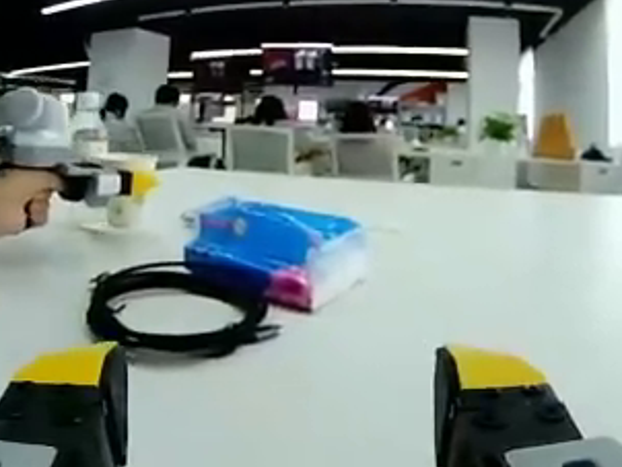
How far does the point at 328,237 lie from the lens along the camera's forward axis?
0.371 m

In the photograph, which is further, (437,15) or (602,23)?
(437,15)

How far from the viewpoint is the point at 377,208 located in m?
0.834

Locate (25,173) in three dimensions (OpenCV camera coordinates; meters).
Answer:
(-0.276, -0.048, 0.355)

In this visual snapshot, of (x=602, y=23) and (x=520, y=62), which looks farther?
(x=520, y=62)

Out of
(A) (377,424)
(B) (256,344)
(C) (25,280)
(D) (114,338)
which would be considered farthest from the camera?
(C) (25,280)

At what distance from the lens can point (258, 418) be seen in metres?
0.202

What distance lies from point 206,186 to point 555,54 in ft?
15.437

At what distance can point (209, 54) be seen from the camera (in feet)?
15.088

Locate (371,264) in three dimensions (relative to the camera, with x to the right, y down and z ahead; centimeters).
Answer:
(6.6, 3.4, 47.1)

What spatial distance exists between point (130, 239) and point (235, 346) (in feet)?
0.989

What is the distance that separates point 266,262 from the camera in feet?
1.187

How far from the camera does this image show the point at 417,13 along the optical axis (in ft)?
14.733

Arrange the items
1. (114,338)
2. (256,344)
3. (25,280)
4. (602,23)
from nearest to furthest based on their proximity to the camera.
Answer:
(114,338) < (256,344) < (25,280) < (602,23)

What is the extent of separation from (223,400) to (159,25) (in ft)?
17.970

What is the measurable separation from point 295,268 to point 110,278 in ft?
0.492

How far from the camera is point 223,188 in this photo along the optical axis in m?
1.003

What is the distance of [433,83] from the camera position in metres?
4.628

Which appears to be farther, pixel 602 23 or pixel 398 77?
pixel 398 77

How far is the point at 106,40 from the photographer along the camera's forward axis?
4.442 meters

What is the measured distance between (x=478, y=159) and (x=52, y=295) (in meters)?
3.129

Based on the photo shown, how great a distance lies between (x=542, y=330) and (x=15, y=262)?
1.582 feet

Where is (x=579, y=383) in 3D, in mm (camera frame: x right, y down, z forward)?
(162, 98, 216)
